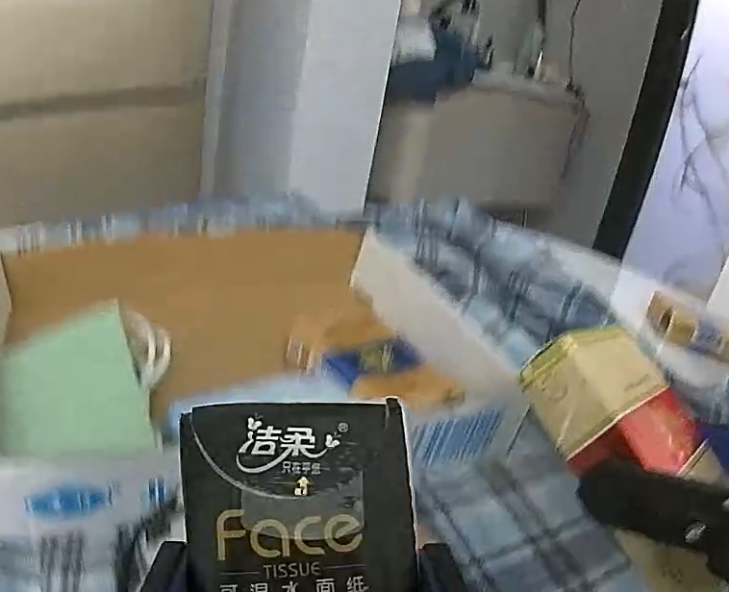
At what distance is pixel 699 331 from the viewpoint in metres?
0.454

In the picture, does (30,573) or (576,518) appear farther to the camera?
(576,518)

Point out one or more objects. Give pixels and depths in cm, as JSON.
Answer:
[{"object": "cardboard box", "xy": [37, 497], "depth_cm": 17.1}]

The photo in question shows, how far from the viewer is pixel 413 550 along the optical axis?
10.9cm

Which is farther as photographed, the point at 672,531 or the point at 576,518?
the point at 576,518

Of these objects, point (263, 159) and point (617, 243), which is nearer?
point (263, 159)

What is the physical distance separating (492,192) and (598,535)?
1.676 meters

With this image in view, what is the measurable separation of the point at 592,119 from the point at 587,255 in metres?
1.679

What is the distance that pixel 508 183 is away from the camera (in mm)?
1848

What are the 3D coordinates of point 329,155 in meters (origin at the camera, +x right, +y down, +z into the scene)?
(-0.083, -0.357, 1.465)

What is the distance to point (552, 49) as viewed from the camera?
2.105 meters

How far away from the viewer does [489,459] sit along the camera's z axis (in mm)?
275

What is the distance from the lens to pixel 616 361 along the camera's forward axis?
17.5 cm

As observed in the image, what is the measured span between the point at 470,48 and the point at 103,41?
0.948m

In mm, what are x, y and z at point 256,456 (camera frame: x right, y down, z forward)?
(-21, 32, 112)

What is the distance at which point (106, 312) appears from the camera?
0.869 ft

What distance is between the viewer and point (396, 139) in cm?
160.0

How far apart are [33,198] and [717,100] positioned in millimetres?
1985
